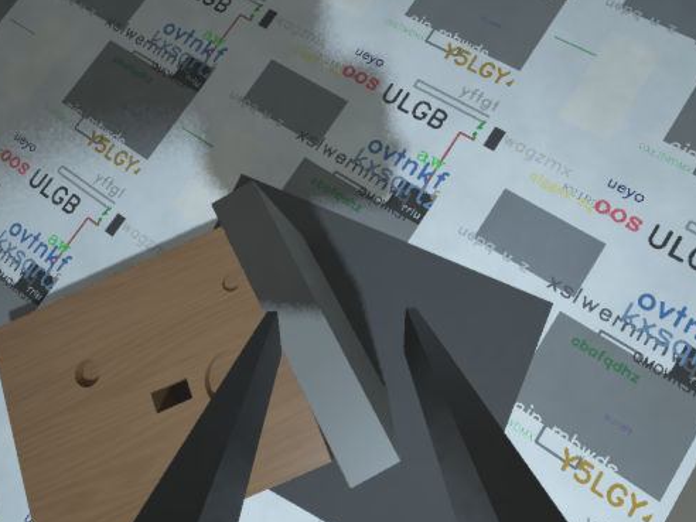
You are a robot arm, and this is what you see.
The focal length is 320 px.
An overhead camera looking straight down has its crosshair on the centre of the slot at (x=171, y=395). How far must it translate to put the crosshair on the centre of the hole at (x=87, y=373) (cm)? 6.7
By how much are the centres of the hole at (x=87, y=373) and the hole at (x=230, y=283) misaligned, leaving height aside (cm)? 12.2
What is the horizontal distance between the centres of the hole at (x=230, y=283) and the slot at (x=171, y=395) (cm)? 8.7
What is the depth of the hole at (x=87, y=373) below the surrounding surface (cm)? 0.7
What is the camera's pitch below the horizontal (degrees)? 80
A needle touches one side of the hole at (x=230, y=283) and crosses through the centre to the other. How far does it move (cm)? 1.2
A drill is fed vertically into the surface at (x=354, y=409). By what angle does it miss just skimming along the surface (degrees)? 90
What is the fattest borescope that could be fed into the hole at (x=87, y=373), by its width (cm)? 2.0
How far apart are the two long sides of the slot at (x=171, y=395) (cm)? 1.5
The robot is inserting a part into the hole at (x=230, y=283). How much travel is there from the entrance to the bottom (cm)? 0.4
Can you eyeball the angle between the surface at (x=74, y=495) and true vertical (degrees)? 90
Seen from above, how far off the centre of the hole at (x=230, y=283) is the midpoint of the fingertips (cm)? 9.6
